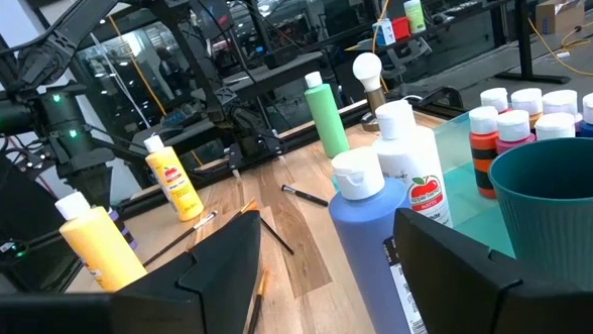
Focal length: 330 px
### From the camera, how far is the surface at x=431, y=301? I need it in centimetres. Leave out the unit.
8.2

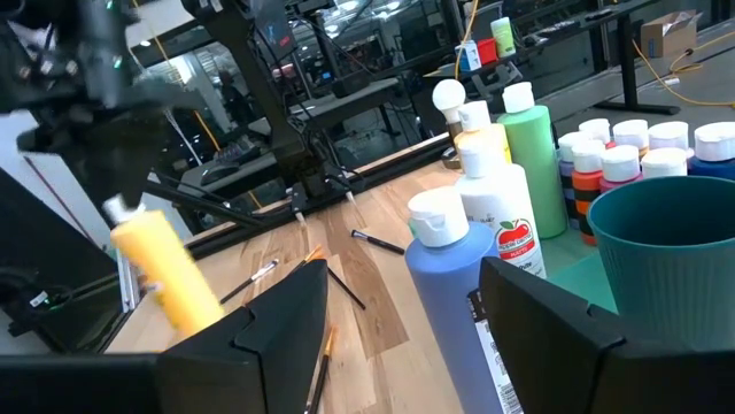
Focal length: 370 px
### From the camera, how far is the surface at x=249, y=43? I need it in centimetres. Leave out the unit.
61.3

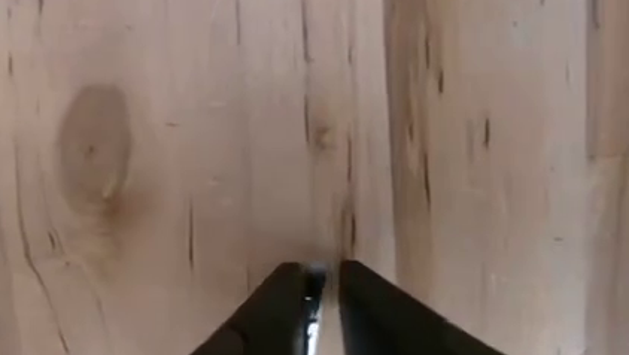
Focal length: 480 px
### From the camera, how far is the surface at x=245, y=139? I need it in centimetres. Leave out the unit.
10.1

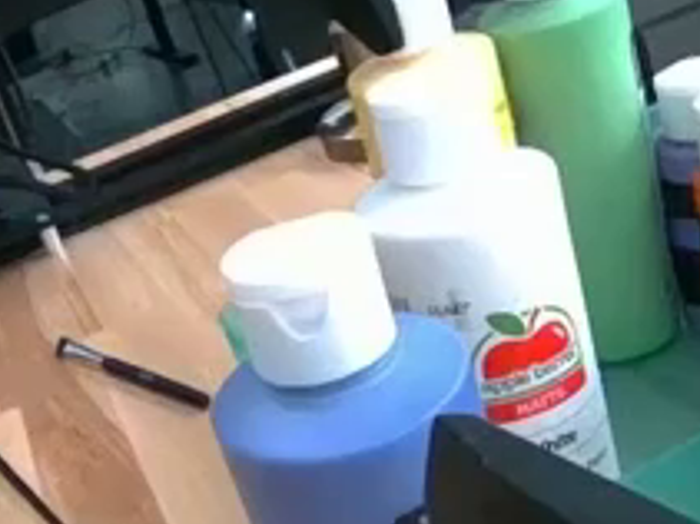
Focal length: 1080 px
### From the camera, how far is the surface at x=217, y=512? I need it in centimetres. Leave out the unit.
40.8

